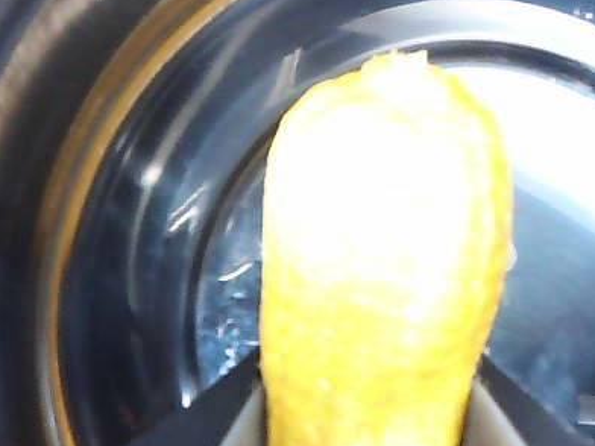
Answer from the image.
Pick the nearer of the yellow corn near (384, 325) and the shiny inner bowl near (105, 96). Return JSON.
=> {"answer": "yellow corn"}
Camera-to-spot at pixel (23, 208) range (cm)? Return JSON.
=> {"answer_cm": 14.8}
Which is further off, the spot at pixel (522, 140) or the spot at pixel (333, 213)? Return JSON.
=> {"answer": "spot at pixel (522, 140)"}
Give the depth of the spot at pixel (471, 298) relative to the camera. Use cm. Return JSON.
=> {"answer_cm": 9.2}
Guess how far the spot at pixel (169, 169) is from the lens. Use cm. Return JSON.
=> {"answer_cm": 17.0}
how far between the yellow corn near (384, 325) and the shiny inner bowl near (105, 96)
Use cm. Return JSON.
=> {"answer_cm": 8.9}
